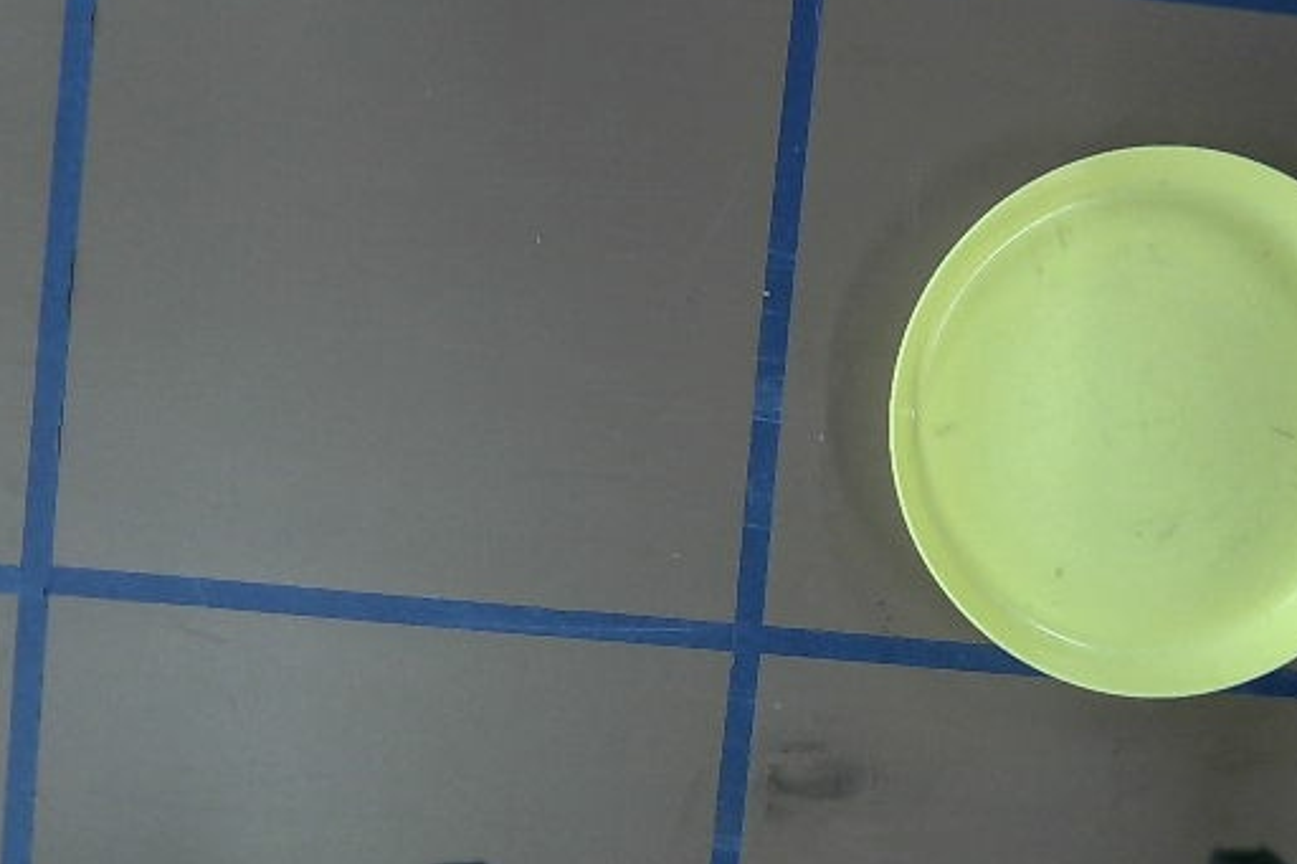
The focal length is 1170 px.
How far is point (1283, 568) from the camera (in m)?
0.408
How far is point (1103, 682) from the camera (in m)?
0.397
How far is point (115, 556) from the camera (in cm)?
39.7
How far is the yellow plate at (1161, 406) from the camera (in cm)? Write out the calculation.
Actual size ≈ 18.4 cm
Opposite edges: (1160, 148), (1160, 695)
Size in pixels = 695 − 148 = 547 px
Distance = focal length × actual size ÷ size in pixels = 1170 × 18.4 ÷ 547 = 39.4 cm
